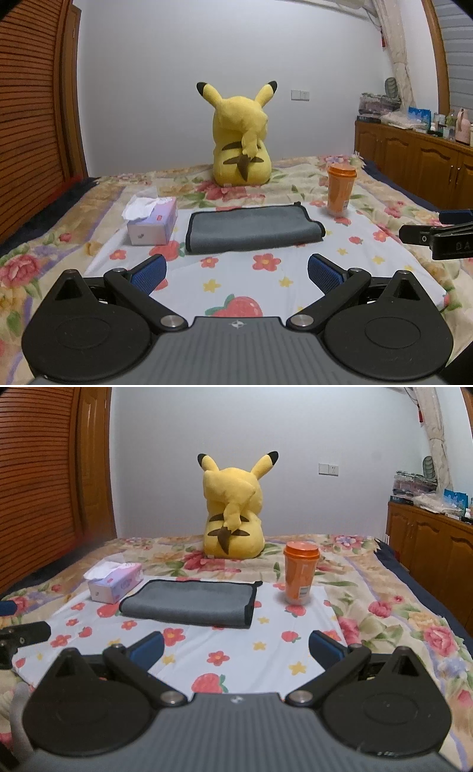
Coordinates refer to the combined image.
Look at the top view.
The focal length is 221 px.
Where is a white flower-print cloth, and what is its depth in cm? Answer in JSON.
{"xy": [243, 278], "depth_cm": 37.2}
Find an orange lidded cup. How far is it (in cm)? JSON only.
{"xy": [339, 189], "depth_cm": 54.1}
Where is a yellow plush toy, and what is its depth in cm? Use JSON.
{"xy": [241, 142], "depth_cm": 82.1}
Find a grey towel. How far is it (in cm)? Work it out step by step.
Position in the image: (253, 228)
Endpoints: (185, 234), (319, 222)
Size in the image = √((319 - 185)² + (234 - 222)²) = 135 px
Real size ≈ 30.2 cm
Depth = focal length × real size / size in the image = 221 × 30.2 / 135 = 49.4 cm
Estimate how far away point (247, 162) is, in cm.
80.1
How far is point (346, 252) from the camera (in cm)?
42.1
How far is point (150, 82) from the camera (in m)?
1.515
